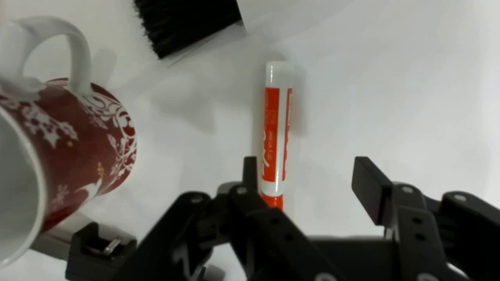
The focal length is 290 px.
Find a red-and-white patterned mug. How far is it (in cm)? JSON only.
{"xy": [90, 144], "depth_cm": 16.1}
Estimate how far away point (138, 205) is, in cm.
22.5
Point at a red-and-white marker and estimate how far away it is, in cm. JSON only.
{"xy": [277, 128], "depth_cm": 19.2}
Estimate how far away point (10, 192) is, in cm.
19.0
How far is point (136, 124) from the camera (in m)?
0.21
